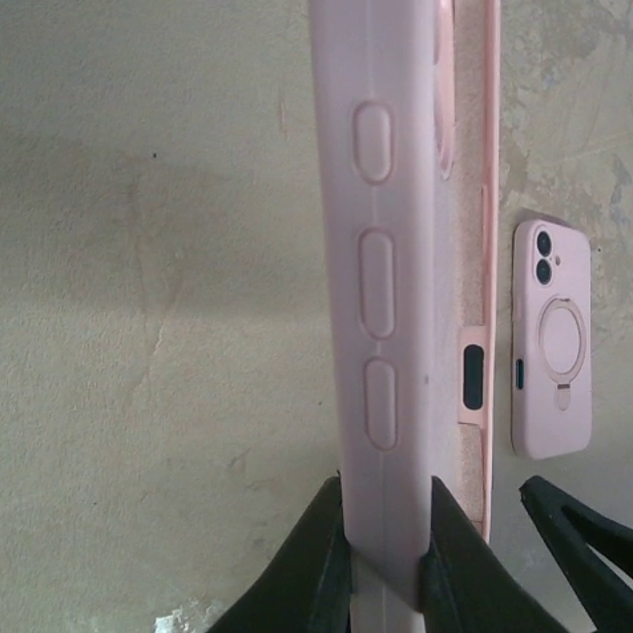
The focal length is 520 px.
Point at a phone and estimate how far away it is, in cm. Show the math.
Position in the image: (551, 388)
Opposite edges: (551, 221), (551, 456)
Span in the image = 456 − 221 = 235 px
Physical span ≈ 15.0 cm
Depth = focal length × physical span / span in the image = 520 × 15.0 / 235 = 33.2 cm
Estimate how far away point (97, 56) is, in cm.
18.2
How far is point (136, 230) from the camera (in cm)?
18.9
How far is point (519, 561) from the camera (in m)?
0.323
